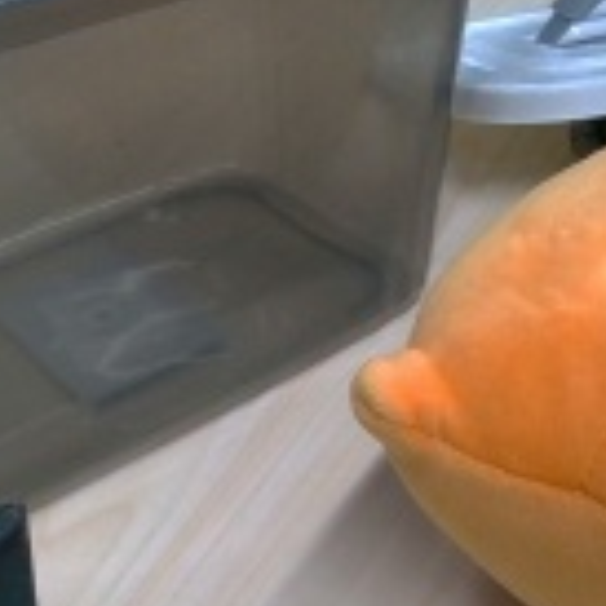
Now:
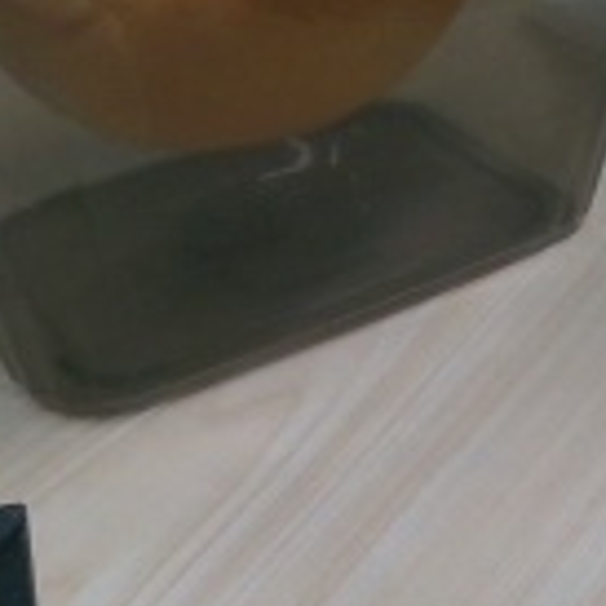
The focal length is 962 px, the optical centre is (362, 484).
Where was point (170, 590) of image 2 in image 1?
out of view
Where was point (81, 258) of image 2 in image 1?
out of view
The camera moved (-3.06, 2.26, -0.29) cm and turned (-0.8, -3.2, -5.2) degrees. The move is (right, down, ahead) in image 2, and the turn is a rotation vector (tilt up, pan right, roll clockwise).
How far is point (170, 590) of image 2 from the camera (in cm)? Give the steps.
Match in image 1: out of view, so can't triangulate
Depth by eye ≈ 21.5 cm
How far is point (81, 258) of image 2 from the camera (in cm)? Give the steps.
Match in image 1: out of view, so can't triangulate
Depth by eye ≈ 22.1 cm
